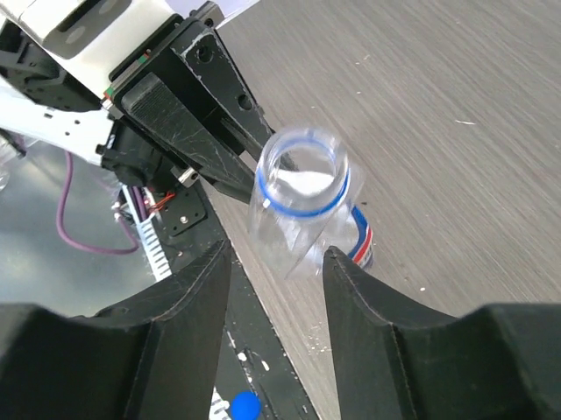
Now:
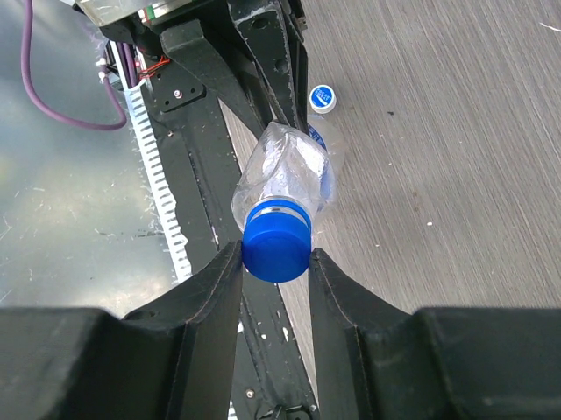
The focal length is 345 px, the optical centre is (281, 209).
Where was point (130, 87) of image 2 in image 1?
[141, 222]
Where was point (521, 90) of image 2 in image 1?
[460, 168]
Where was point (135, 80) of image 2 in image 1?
[145, 215]
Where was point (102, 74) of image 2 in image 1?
[116, 215]
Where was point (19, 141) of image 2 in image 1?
[40, 285]
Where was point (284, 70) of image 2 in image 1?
moved
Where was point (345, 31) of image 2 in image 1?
hidden
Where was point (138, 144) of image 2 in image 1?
[152, 268]
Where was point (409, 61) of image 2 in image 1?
[368, 162]
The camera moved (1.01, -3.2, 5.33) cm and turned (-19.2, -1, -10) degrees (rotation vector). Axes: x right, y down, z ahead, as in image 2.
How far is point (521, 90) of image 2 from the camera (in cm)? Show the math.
Same point in image 1: (460, 168)
Lens distortion: small
Without the rotation = (460, 168) rotated by (19.2, 1, 10) degrees = (499, 78)
Shift in x = 499 - 521 = -22 px
Pixels from centre = 499 - 281 = 218 px
Depth = (focal length * move right - pixels from centre * move ahead) / shift = (345 * 1.01 - 218 * 5.33) / (-22) = (348.45 - 1161.94) / (-22) = -813.49 / (-22) = 37.0 cm
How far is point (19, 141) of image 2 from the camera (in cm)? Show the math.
Same point in image 1: (40, 285)
Lens distortion: small
Without the rotation = (40, 285) rotated by (19.2, 1, 10) degrees = (49, 126)
Shift in x = 49 - 19 = 30 px
Pixels from centre = 49 - 281 = -232 px
Depth = (focal length * move right - pixels from centre * move ahead) / shift = (345 * 1.01 - (-232) * 5.33) / 30 = (348.45 - (-1236.56)) / 30 = 1585.01 / 30 = 52.8 cm
